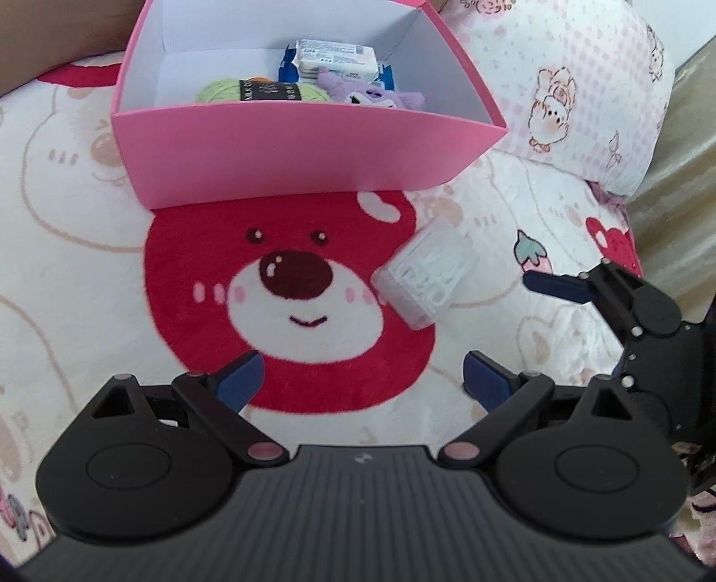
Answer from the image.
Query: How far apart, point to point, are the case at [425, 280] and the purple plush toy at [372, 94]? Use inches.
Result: Just about 6.8 in.
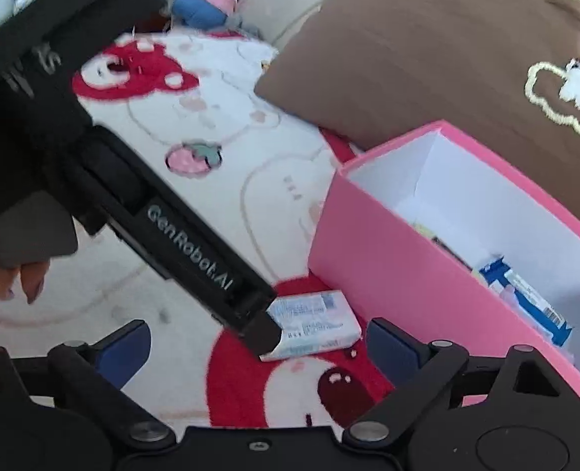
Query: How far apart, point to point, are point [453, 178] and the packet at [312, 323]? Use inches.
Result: Just about 9.9 in.
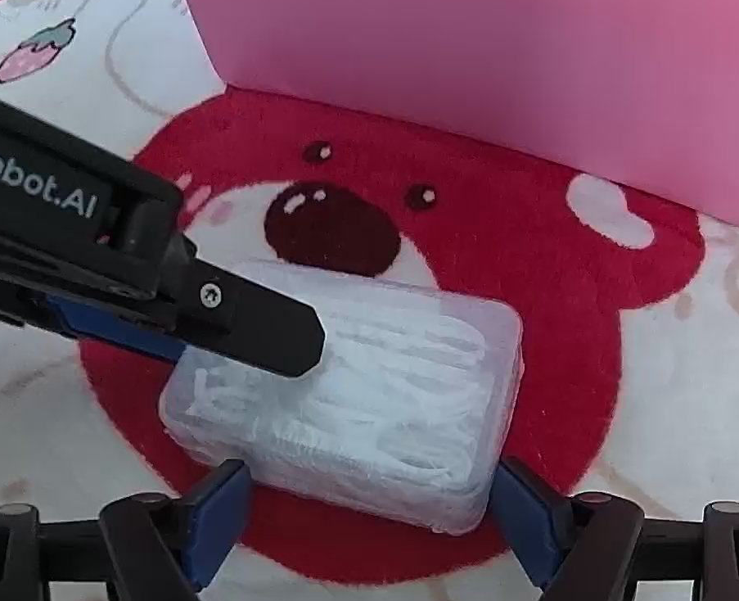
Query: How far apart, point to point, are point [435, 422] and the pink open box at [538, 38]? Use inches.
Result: Just about 5.3 in.
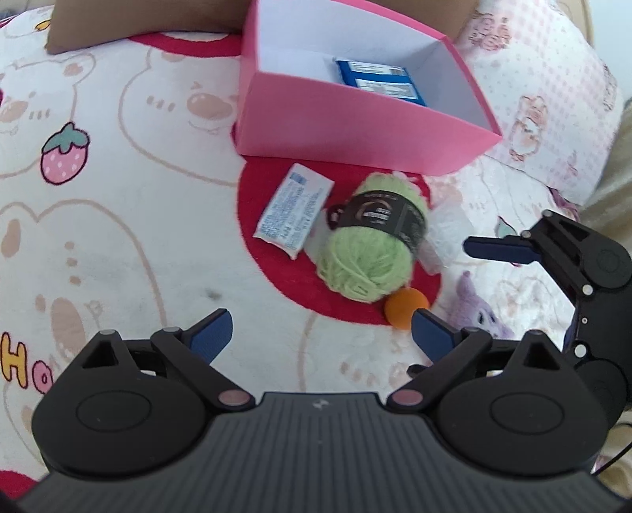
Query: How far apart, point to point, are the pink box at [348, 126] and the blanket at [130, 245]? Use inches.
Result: Just about 8.2 in.
